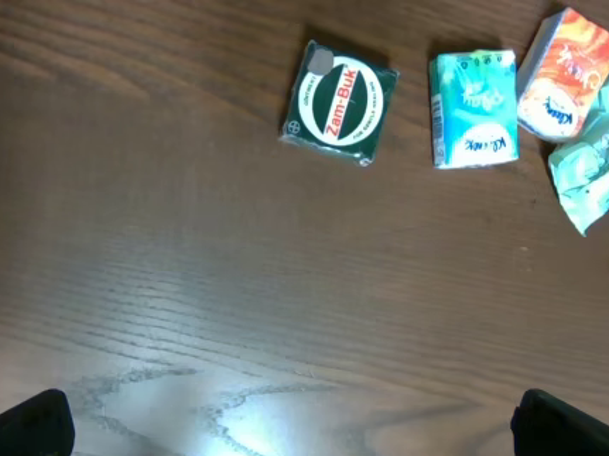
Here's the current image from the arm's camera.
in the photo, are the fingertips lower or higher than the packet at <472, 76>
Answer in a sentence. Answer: In the photo, the fingertips appear lower than the packet at <472, 76>.
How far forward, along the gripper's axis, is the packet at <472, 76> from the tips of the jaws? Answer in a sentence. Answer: In the pointing direction, the distance still to close between the jaws and the packet at <472, 76> is 248 mm.
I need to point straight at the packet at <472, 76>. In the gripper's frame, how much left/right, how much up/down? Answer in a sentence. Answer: In the gripper's own frame, pointing the fingers straight at the packet at <472, 76> calls for a shift of 120 mm right and 46 mm up.
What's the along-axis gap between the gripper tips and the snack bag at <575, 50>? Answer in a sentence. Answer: The approach-axis offset between the TCP and the snack bag at <575, 50> is 262 mm.
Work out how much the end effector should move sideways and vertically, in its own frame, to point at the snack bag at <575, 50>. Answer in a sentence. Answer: The sideways and vertical offset from the gripper's axis to the snack bag at <575, 50> is 192 mm right and 62 mm up.
